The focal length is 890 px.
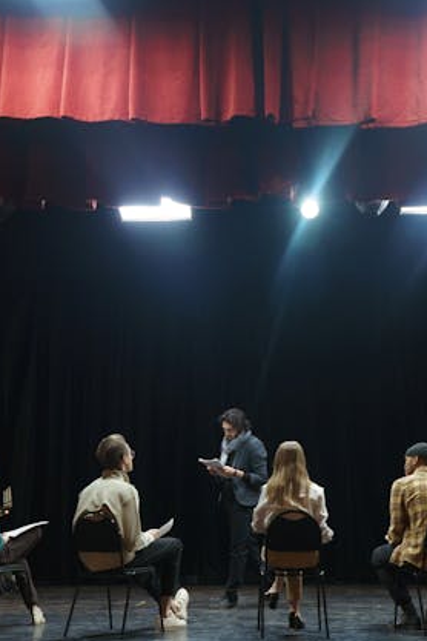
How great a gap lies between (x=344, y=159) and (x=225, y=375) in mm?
4344

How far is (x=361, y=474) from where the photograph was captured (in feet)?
28.5

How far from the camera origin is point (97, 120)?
412 centimetres

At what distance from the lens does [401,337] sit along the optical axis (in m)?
8.89

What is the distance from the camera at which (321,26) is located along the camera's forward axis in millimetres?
4121

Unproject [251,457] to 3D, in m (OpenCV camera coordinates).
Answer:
(0.28, 1.04, 6.64)

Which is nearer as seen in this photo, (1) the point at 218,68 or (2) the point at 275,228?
(1) the point at 218,68

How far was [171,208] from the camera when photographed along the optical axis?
27.8ft

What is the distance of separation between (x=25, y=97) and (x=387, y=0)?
1.69 m

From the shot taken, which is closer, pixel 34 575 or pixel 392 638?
pixel 392 638

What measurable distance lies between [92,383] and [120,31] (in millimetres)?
5316

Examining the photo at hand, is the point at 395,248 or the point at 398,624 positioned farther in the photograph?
the point at 395,248

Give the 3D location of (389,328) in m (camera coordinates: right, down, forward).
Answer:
(1.78, 0.08, 8.92)

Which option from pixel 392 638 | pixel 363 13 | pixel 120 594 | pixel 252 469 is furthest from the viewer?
pixel 120 594

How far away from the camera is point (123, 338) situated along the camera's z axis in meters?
9.15

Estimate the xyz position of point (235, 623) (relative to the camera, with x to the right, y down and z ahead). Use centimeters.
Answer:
(14, 198, 566)

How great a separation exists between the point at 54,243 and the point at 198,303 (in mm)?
1558

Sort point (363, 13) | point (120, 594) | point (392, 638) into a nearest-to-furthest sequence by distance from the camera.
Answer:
1. point (363, 13)
2. point (392, 638)
3. point (120, 594)

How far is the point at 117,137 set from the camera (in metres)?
5.03

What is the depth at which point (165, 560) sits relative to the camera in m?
5.55

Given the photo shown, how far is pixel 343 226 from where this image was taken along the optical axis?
8.73 metres

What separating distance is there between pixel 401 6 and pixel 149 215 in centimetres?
484

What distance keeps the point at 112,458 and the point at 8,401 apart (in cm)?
370
